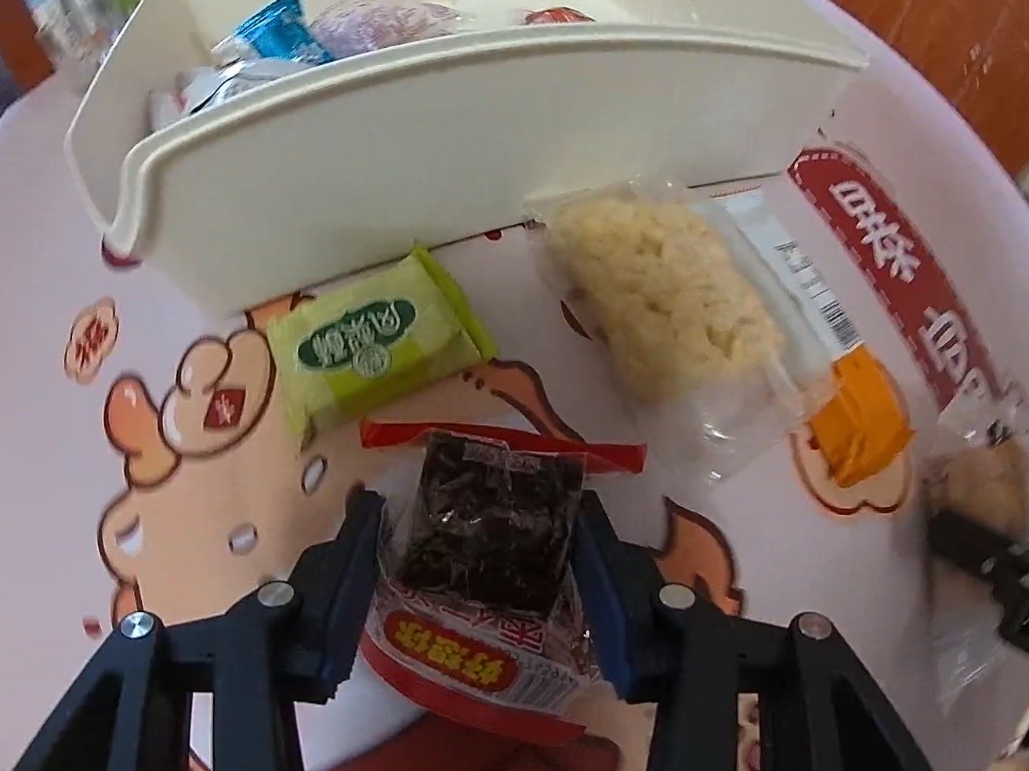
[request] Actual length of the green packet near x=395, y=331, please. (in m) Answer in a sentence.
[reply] The estimate for the length of the green packet near x=395, y=331 is 0.064 m.
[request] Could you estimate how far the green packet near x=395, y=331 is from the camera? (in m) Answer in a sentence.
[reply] The green packet near x=395, y=331 is at a depth of 0.145 m.
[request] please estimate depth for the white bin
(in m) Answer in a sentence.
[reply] Relative to the camera, the white bin sits at a depth of 0.120 m.
